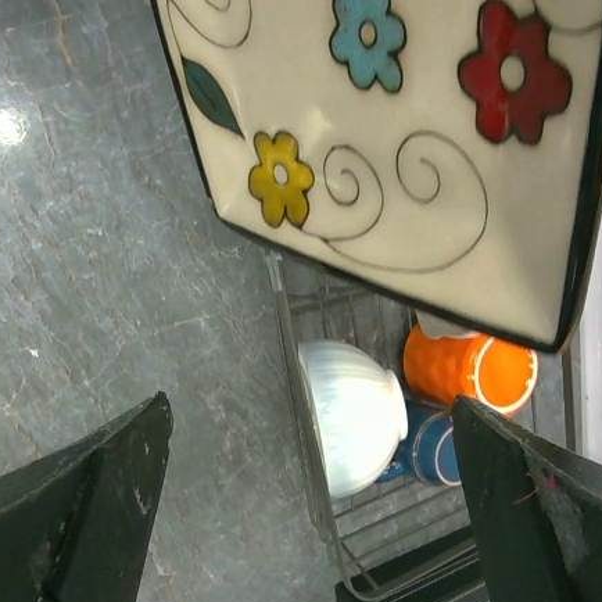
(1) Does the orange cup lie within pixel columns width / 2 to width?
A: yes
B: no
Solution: A
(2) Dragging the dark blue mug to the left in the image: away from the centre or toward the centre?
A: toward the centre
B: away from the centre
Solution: A
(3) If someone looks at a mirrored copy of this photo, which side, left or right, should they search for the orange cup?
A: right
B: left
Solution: B
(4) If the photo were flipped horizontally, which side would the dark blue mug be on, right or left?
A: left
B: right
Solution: A
